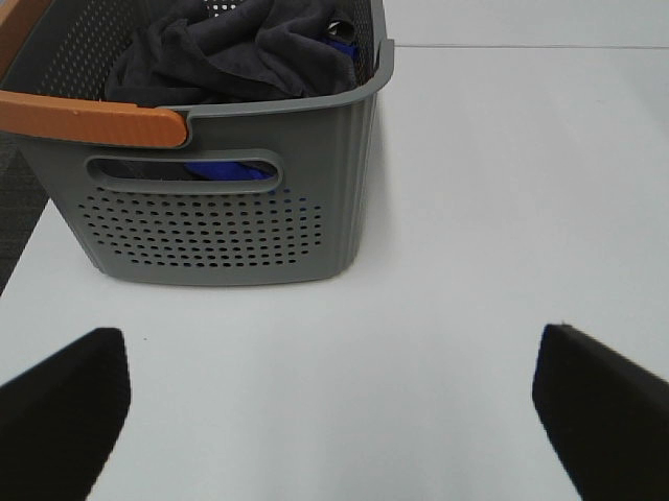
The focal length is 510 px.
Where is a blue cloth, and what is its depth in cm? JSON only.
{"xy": [214, 171], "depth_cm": 44.1}
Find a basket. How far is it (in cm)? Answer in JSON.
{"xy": [286, 227], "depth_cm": 37.6}
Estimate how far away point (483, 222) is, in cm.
49.1
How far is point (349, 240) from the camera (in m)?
0.415
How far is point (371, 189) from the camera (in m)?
0.520
